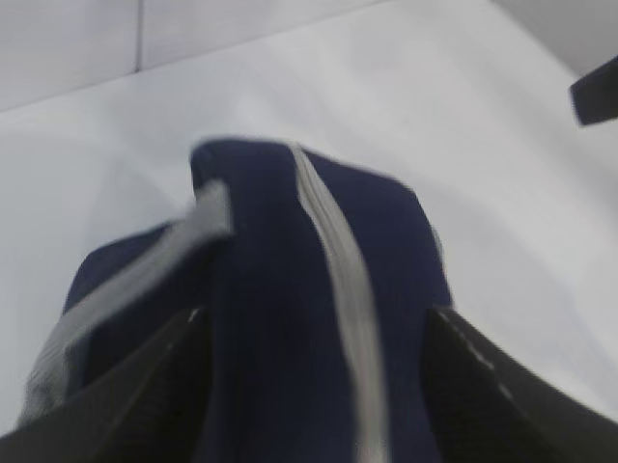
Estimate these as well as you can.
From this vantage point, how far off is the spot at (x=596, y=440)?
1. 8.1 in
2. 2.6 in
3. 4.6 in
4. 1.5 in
2.

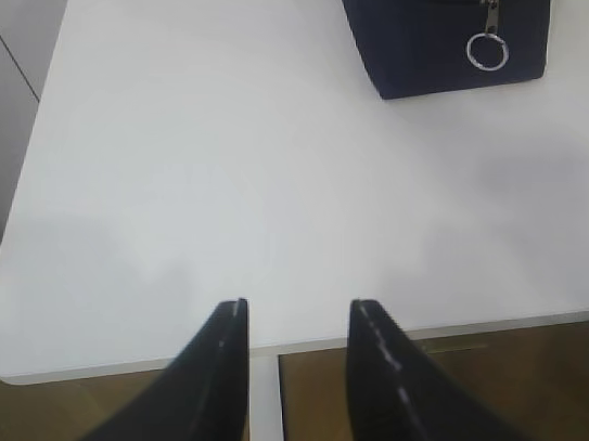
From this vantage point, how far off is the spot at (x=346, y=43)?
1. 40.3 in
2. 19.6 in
2.

